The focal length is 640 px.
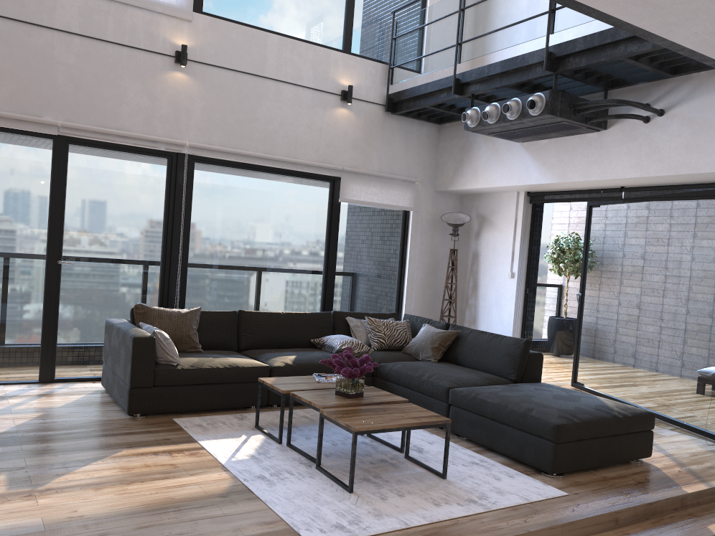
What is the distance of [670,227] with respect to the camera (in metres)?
5.79

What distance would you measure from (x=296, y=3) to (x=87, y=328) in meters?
3.65

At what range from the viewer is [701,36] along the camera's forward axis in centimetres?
250

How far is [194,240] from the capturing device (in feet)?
19.4

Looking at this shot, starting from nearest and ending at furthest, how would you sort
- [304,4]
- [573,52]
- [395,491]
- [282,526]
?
[282,526] → [395,491] → [573,52] → [304,4]

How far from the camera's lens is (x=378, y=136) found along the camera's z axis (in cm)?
681

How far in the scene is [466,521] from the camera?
3.10m

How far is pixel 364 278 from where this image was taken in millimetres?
6925

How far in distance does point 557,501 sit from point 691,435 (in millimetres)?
2496

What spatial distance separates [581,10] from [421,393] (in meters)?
2.90

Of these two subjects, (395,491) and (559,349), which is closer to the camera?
(395,491)

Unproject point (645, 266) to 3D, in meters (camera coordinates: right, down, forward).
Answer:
(2.75, -0.01, 6.07)

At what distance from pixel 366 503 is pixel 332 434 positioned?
3.93 feet

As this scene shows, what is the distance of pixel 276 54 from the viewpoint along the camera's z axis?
6.14 meters

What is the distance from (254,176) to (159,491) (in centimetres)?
361

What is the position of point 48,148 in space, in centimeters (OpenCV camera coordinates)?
(-251, -97, 520)

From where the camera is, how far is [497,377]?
16.7 ft

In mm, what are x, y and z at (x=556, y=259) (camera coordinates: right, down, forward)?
(2991, -129, 9550)

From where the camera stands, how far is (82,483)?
3.21m

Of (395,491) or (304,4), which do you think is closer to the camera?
(395,491)

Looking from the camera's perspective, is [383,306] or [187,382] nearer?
[187,382]

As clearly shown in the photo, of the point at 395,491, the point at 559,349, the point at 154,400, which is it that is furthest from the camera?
the point at 559,349

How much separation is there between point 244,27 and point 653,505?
200 inches
